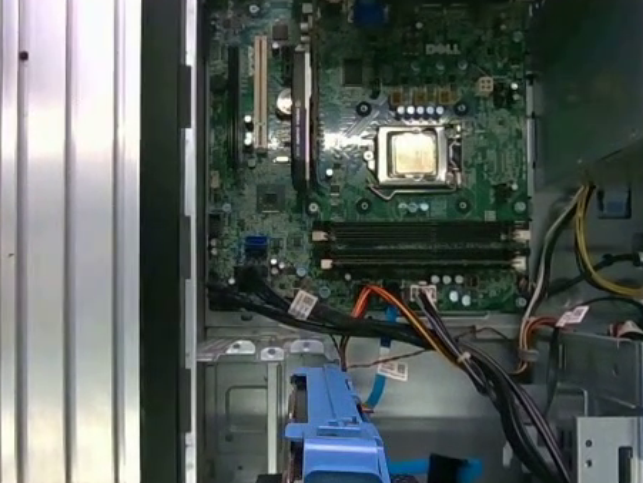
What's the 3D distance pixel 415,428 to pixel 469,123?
243 mm.
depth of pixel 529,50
459 mm.
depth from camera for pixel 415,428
443 mm.
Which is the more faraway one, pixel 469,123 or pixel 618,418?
Pixel 469,123.
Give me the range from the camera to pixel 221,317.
435 mm.
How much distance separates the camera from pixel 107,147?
462 mm.
